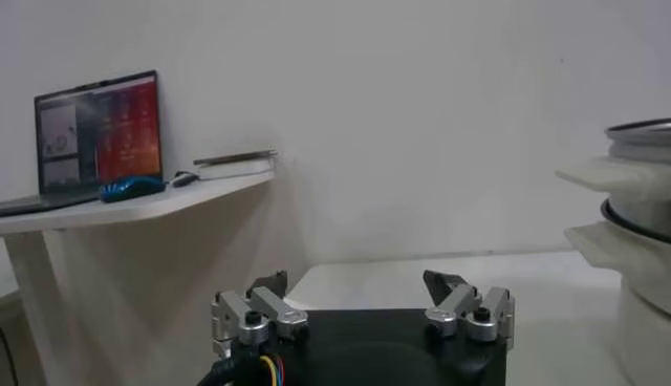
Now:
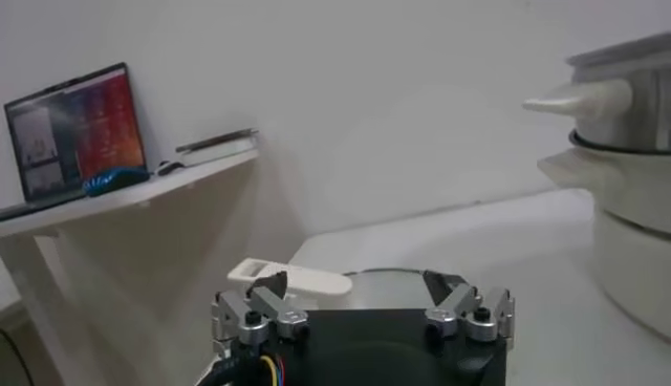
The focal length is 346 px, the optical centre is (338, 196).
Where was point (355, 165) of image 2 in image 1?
[370, 198]
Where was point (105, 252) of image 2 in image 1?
[108, 253]
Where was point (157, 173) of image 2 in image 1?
[172, 184]
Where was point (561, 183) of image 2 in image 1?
[592, 261]
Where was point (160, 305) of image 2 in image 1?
[155, 314]
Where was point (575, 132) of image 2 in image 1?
[607, 205]
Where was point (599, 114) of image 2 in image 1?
[642, 198]
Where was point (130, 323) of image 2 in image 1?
[122, 328]
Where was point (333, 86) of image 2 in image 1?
[358, 118]
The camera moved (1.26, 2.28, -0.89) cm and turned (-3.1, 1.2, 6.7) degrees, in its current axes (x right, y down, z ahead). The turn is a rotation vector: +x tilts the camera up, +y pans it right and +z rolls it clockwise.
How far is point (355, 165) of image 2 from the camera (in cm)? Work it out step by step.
In image 1: (370, 198)
Lens distortion: small
Without the rotation = (370, 198) rotated by (3.1, -1.2, -6.7) degrees = (362, 176)
Parallax in y = 176 - 165 = 11 px
Pixels from centre = 176 - 196 = -20 px
Depth = (focal length * move down - pixels from centre * move ahead) / parallax = (346 * 2.28 - (-20) * (-0.89)) / 11 = (788.88 - 17.8) / 11 = 771.08 / 11 = 70.1 cm
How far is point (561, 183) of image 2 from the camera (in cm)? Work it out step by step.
In image 1: (592, 261)
Lens distortion: small
Without the rotation = (592, 261) rotated by (3.1, -1.2, -6.7) degrees = (584, 212)
Parallax in y = 212 - 183 = 29 px
Pixels from centre = 212 - 196 = 16 px
Depth = (focal length * move down - pixels from centre * move ahead) / parallax = (346 * 2.28 - 16 * (-0.89)) / 29 = (788.88 - (-14.24)) / 29 = 803.12 / 29 = 27.7 cm
